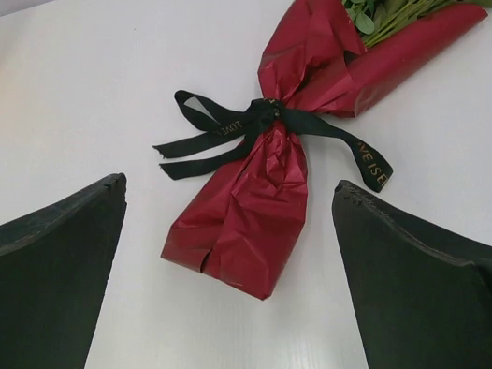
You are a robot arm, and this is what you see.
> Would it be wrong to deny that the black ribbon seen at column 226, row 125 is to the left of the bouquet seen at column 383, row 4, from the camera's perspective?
yes
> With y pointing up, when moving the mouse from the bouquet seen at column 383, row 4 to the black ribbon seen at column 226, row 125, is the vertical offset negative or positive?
negative
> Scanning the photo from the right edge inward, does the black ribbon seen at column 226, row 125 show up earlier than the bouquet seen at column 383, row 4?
no
